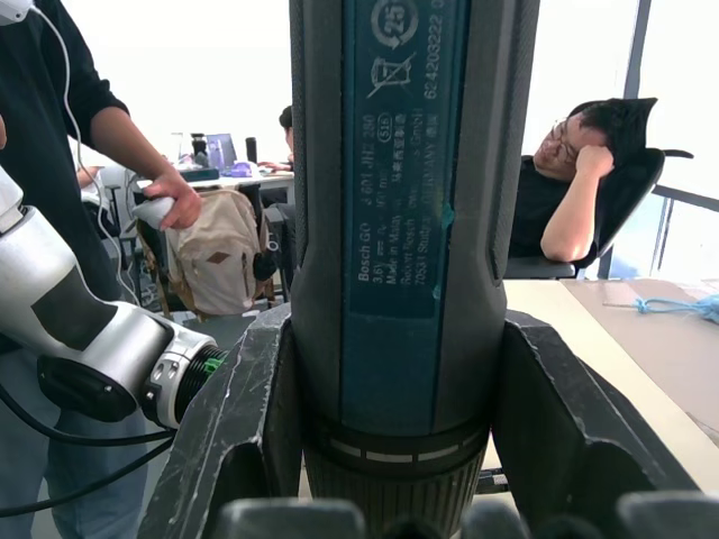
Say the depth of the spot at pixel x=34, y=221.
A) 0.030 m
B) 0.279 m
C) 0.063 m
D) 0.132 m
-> B
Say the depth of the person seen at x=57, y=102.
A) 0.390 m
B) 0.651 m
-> B
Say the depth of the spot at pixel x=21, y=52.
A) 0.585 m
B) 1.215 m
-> A
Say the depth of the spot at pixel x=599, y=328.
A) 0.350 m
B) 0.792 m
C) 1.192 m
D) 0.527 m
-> D
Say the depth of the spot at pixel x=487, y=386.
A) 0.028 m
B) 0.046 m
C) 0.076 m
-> C
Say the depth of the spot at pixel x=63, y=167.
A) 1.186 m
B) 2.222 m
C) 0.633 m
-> C
